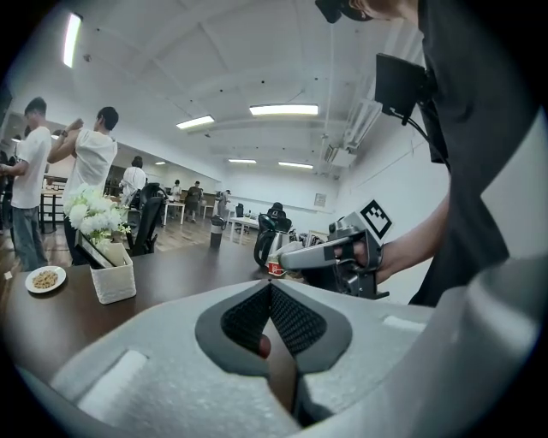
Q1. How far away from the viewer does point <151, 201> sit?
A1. That's 674 millimeters.

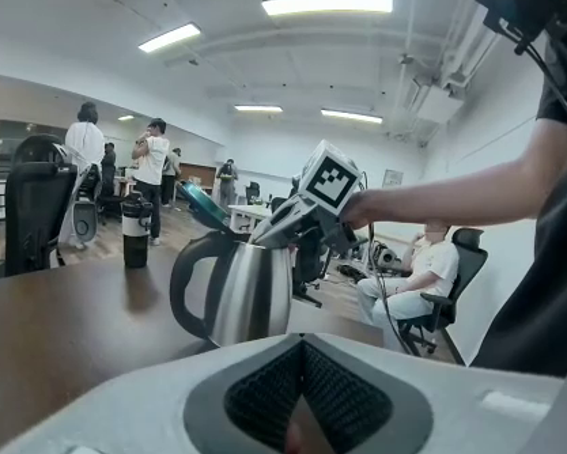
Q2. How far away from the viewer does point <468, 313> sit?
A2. That's 1396 millimeters.

